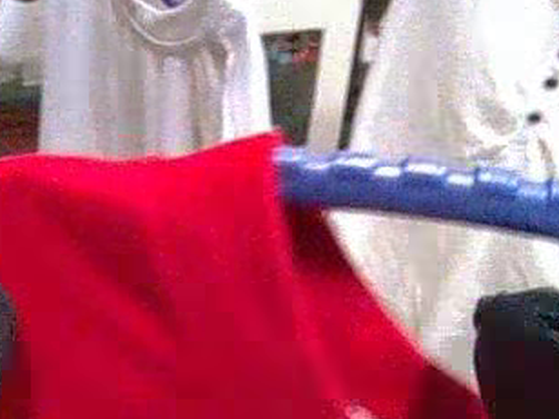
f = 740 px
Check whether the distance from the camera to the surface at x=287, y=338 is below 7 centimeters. No
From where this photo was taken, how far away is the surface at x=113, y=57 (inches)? 19.6 inches
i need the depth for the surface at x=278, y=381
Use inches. 4.1 inches
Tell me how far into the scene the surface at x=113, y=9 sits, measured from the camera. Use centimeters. 47.8 centimeters
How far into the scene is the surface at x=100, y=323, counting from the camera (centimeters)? 10.7 centimeters
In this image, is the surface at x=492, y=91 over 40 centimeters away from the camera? Yes
